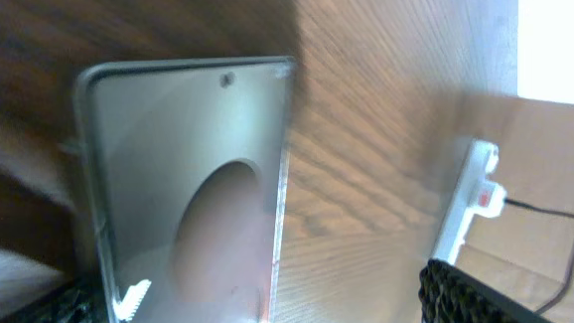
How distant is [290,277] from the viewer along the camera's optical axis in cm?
17.6

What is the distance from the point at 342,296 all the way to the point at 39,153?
0.745ft

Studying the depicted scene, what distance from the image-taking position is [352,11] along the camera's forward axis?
14.9 centimetres

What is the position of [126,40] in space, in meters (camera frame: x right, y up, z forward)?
(-0.040, 0.030, 0.078)

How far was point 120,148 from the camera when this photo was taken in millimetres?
77

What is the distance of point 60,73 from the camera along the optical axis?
7.0 cm

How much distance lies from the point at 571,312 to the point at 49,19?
1012 millimetres

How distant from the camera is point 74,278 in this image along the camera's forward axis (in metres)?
0.081

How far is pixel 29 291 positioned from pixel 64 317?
14mm

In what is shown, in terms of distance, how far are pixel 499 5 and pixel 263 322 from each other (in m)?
0.426

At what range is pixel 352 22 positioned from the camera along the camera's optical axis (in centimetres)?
15.2

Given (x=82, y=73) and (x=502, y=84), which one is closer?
(x=82, y=73)

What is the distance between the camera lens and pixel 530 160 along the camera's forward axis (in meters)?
0.801

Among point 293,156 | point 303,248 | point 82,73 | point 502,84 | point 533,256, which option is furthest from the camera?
point 533,256

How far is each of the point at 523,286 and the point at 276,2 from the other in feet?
3.091

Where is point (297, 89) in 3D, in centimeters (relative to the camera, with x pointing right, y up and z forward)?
(0.4, 3.0, 13.4)

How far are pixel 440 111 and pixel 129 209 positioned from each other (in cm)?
30.0

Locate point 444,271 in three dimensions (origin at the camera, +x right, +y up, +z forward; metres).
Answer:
(0.043, -0.030, 0.089)

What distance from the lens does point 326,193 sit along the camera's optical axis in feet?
0.589

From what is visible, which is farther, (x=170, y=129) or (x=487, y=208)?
(x=487, y=208)

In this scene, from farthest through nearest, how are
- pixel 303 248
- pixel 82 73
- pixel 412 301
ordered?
pixel 412 301
pixel 303 248
pixel 82 73

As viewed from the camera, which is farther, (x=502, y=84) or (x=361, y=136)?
(x=502, y=84)

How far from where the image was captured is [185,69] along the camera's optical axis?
88 mm
